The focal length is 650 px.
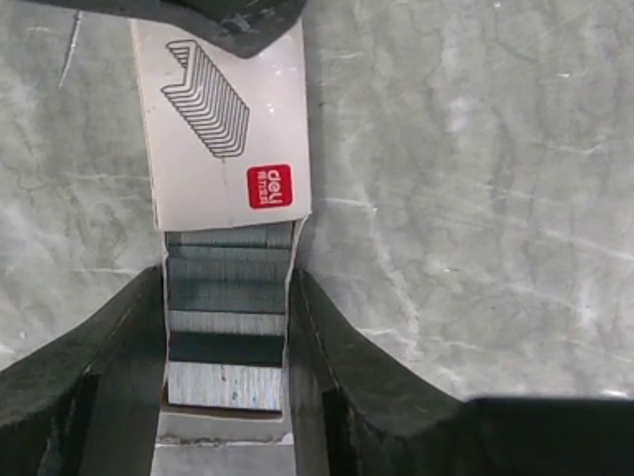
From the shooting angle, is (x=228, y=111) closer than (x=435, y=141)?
Yes

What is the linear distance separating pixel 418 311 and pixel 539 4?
0.235 feet

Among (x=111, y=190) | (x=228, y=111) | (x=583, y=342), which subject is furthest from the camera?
(x=583, y=342)

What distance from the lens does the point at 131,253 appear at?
5.74 inches

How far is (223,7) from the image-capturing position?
7.9 centimetres

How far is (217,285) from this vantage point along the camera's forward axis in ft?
0.44

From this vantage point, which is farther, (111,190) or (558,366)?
(558,366)

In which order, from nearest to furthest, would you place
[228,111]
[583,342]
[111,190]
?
[228,111] < [111,190] < [583,342]

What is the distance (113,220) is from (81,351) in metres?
0.05

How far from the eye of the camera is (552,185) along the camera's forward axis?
0.15 meters

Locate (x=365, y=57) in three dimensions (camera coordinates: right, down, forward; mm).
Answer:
(10, -36, 131)

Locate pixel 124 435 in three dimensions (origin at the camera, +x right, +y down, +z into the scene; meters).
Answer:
(-0.030, 0.030, 0.098)

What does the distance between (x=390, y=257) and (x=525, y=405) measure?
11.5 cm

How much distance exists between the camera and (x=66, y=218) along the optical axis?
141mm

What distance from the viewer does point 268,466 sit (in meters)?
0.17

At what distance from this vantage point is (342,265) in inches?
5.93

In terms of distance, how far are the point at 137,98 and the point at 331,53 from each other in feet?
0.13

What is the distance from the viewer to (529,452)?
0.03m

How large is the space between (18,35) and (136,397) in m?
0.08

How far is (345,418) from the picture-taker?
0.07m

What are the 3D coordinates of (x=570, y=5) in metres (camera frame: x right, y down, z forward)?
(0.049, -0.045, 0.130)

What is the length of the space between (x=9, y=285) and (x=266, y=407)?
6.7cm

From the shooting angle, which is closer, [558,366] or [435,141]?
[435,141]
